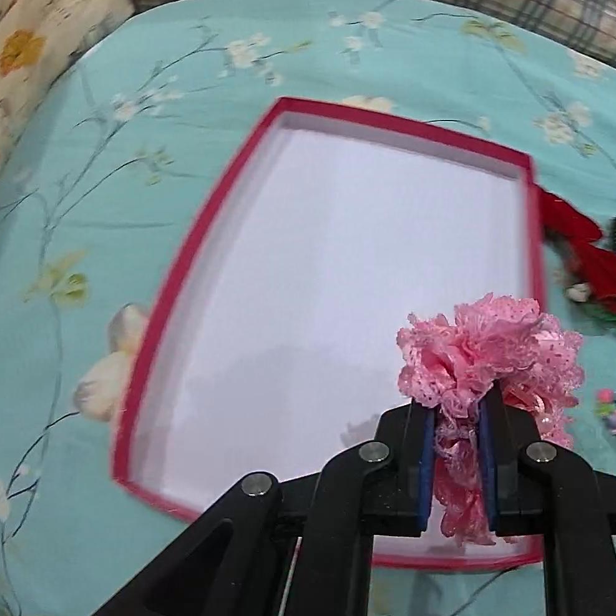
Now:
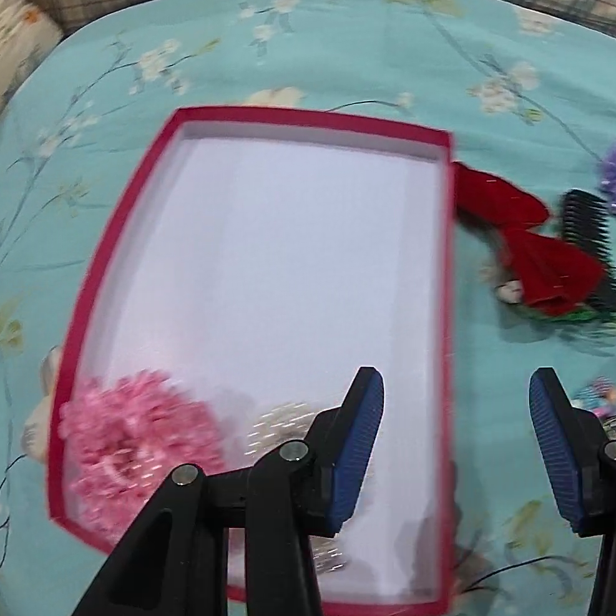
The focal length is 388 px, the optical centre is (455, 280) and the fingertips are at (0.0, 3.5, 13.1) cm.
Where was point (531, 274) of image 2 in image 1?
[600, 277]
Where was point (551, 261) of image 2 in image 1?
[611, 270]
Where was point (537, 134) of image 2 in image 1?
[590, 166]
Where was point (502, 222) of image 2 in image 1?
[571, 235]
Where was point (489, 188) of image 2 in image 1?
[557, 207]
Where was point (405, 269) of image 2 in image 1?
[493, 266]
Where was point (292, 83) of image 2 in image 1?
[384, 94]
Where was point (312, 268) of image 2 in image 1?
[410, 258]
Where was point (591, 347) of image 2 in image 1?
out of view
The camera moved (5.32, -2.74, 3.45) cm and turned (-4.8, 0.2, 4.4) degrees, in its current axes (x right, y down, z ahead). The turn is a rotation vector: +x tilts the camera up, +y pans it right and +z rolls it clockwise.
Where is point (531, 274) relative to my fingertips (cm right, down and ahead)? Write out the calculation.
In image 1: (600, 277)
Lens distortion: too large to triangulate
Depth ≈ 21.4 cm
Right of the camera = (x - centre x) × depth / focal length = (531 - 455) × 21.4 / 388 = 4.2 cm
Down from the camera = (y - centre y) × depth / focal length = (274 - 280) × 21.4 / 388 = -0.3 cm
From the fingertips = (right, down, depth) - fingertips = (4.2, -0.3, 21.4) - (0.0, 3.5, 13.1) = (4.2, -3.8, 8.3) cm
Between the fingers? no
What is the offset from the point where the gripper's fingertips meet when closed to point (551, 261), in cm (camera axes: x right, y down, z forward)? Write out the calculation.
In image 1: (611, 270)
Lens distortion: too large to triangulate
Depth ≈ 23.6 cm
Right of the camera = (x - centre x) × depth / focal length = (551 - 455) × 23.6 / 388 = 5.8 cm
Down from the camera = (y - centre y) × depth / focal length = (261 - 280) × 23.6 / 388 = -1.2 cm
From the fingertips = (right, down, depth) - fingertips = (5.8, -1.2, 23.6) - (0.0, 3.5, 13.1) = (5.8, -4.7, 10.5) cm
Between the fingers? no
